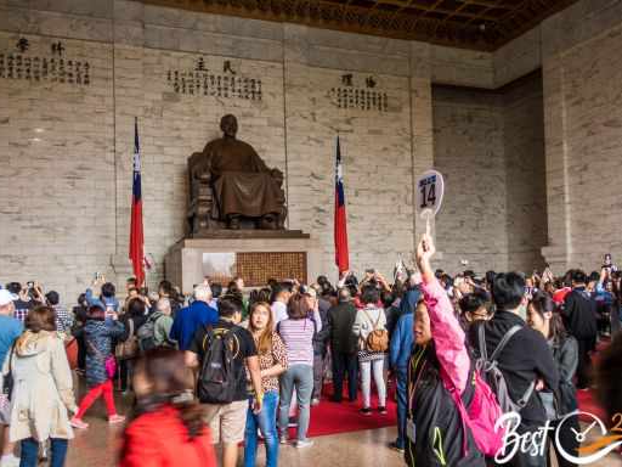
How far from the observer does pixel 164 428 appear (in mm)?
1873

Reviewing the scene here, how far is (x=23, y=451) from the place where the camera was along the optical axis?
3.82 metres

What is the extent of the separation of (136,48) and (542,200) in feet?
36.1

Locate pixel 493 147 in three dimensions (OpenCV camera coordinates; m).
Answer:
(5.42, -2.54, 17.56)

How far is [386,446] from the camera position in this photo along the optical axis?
4.79 meters

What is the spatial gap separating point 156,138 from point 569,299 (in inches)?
395

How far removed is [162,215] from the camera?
13442 mm

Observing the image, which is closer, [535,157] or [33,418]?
[33,418]

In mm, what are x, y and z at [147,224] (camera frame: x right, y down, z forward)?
(-3563, -199, 13291)

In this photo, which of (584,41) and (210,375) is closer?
(210,375)

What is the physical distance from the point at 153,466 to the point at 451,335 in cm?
113

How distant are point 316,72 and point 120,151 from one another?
506 centimetres

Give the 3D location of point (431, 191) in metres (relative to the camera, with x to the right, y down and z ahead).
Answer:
(0.80, -0.28, 3.95)

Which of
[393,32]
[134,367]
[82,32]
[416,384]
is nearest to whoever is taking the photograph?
[134,367]

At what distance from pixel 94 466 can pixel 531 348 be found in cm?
346

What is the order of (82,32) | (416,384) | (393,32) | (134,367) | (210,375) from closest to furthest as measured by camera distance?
1. (134,367)
2. (416,384)
3. (210,375)
4. (82,32)
5. (393,32)

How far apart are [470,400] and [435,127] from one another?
1551 cm

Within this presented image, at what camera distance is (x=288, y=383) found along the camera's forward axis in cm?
472

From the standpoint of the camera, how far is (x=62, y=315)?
24.6ft

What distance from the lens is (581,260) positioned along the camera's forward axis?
13.6 m

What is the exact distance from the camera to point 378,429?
5306 millimetres

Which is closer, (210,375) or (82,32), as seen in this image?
(210,375)

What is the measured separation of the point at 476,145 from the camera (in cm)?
1743
